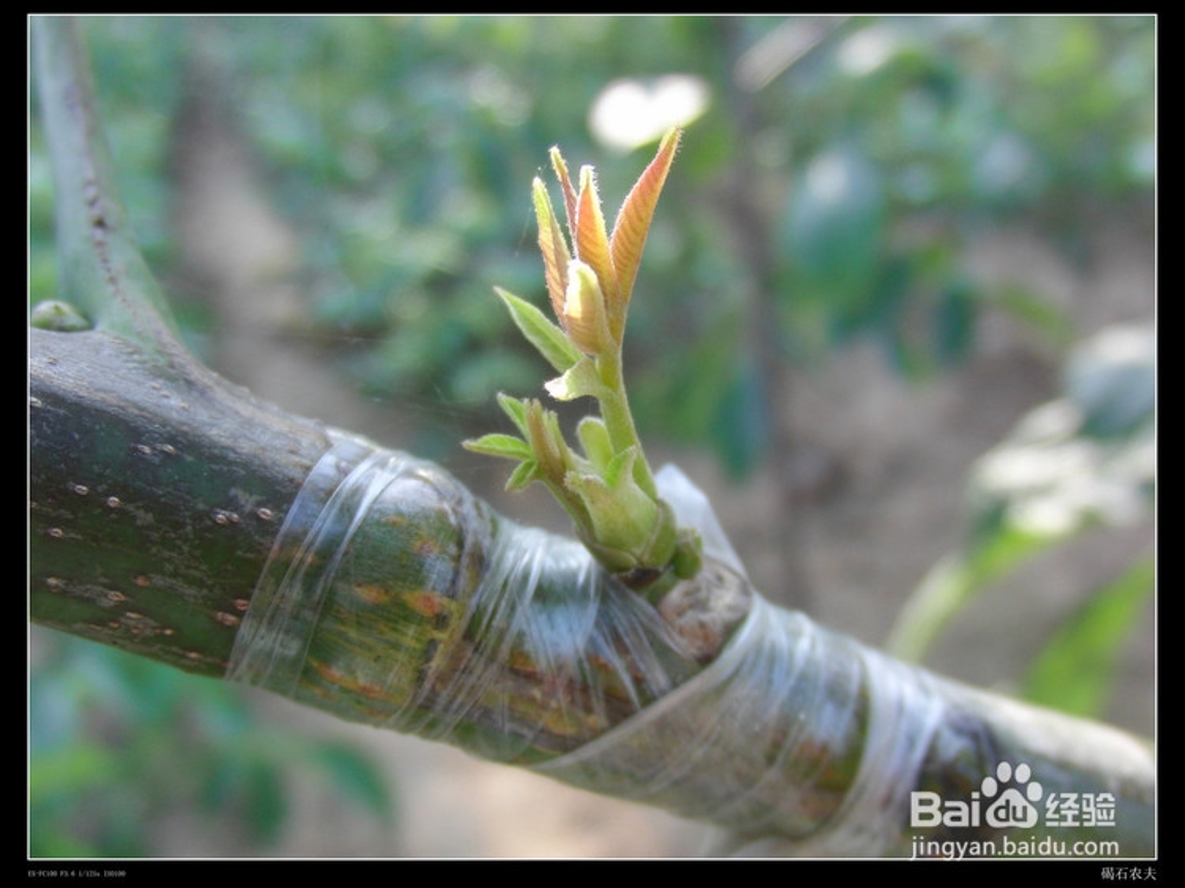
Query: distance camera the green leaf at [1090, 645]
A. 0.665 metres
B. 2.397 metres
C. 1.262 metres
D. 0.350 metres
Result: D
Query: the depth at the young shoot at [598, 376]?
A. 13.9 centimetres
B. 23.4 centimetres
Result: A
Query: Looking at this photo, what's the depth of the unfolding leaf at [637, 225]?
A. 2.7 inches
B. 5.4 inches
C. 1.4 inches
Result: B
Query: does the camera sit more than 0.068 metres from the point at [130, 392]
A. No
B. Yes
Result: B
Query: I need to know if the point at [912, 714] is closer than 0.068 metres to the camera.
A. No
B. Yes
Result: A
